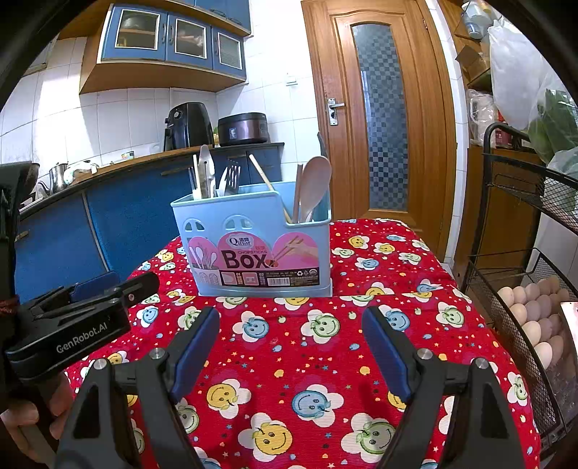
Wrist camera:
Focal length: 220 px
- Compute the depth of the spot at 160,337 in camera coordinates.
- 21.9 centimetres.
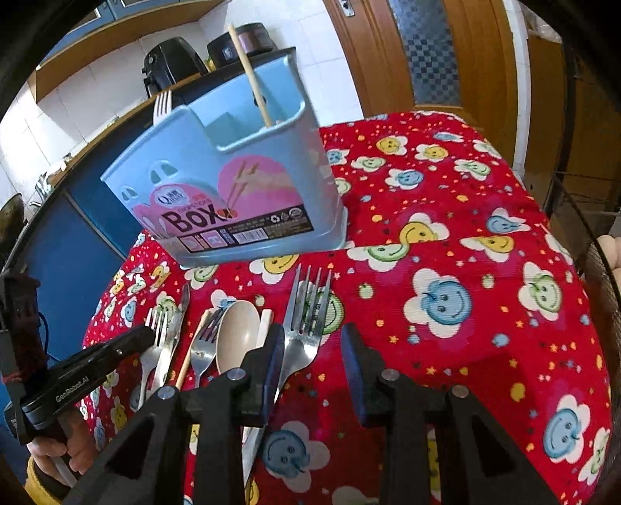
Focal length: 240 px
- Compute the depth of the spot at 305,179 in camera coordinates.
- 13.6 centimetres.
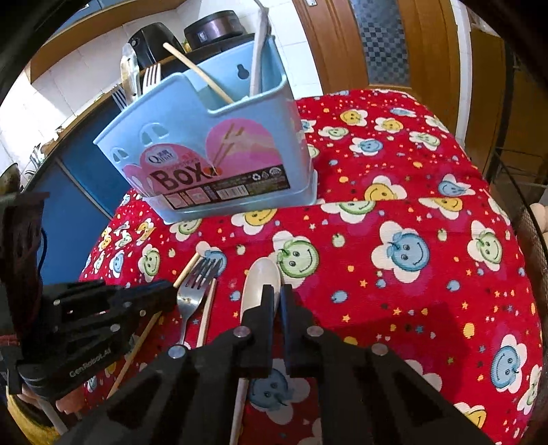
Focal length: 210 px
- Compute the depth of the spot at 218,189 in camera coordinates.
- 16.7 centimetres.
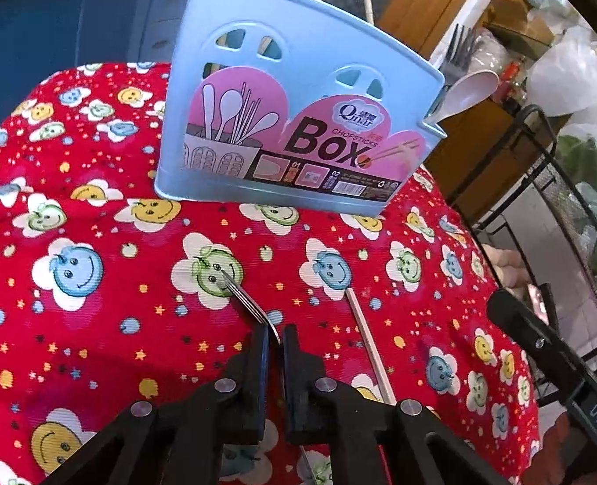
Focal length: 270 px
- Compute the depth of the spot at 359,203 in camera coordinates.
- 21.0 centimetres.
